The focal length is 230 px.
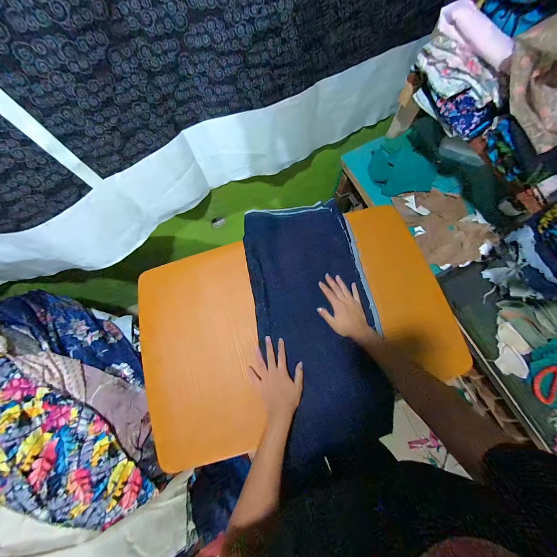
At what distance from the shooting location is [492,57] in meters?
0.443

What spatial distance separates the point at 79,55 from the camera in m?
0.364

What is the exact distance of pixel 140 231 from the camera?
745mm

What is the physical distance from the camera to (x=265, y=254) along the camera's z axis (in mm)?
615

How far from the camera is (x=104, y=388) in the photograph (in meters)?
0.613

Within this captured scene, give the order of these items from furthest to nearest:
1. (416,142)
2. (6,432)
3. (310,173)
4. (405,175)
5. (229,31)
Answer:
(310,173) → (416,142) → (405,175) → (6,432) → (229,31)

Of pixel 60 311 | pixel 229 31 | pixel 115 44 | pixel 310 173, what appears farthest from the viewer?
pixel 310 173

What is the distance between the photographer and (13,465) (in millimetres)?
476

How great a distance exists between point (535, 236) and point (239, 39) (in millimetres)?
681

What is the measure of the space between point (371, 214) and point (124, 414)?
86.8cm

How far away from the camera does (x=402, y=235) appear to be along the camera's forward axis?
0.648m

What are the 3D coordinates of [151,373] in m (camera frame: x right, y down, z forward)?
(-0.310, 0.231, 0.571)

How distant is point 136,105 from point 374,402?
78.9 cm

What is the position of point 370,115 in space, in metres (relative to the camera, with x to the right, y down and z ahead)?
(0.318, -0.562, 0.810)

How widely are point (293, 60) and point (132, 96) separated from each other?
0.349m

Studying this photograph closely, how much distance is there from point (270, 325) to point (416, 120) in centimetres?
92.0

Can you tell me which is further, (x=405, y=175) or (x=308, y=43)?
(x=405, y=175)

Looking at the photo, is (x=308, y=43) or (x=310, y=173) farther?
(x=310, y=173)

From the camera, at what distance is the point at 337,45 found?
0.540 meters

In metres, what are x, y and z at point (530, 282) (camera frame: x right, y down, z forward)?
(0.519, 0.009, 0.483)

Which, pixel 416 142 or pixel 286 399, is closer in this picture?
pixel 286 399

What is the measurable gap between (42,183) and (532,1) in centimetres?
94.8

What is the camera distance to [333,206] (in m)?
0.652
